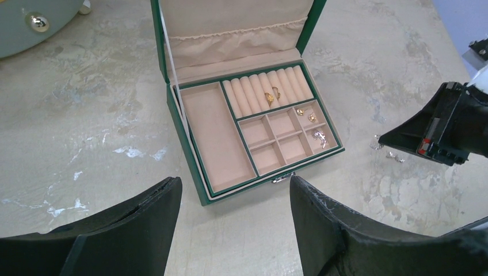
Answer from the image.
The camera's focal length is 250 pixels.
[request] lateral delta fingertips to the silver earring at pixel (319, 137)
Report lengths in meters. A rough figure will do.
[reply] 0.12 meters right to line up with the silver earring at pixel (319, 137).
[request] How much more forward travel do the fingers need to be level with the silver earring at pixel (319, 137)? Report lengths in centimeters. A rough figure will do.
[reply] 19 centimeters from the fingertips.
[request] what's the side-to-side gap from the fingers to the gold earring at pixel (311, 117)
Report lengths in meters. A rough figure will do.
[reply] Around 0.11 meters right.
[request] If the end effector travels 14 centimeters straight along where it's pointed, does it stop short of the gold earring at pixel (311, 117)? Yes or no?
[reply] Yes
